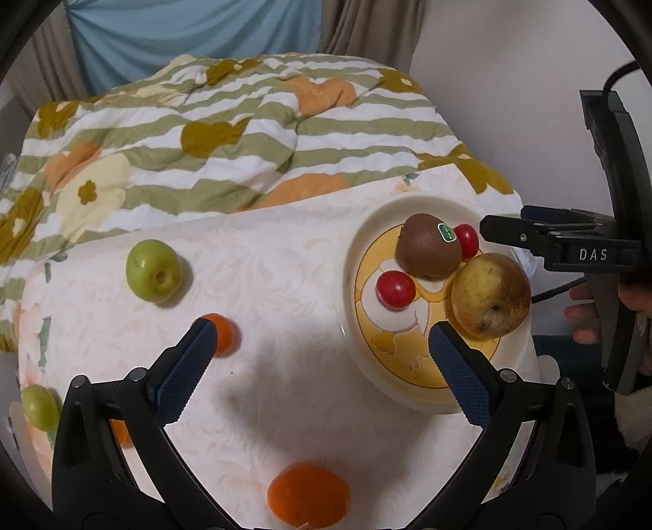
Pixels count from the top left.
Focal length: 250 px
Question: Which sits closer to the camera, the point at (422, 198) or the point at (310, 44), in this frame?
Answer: the point at (422, 198)

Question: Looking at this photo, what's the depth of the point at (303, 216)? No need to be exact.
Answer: approximately 25 centimeters

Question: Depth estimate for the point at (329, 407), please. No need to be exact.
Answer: approximately 17 centimeters

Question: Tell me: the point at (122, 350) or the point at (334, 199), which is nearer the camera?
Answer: the point at (122, 350)

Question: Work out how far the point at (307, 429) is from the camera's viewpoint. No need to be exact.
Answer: approximately 16 centimeters

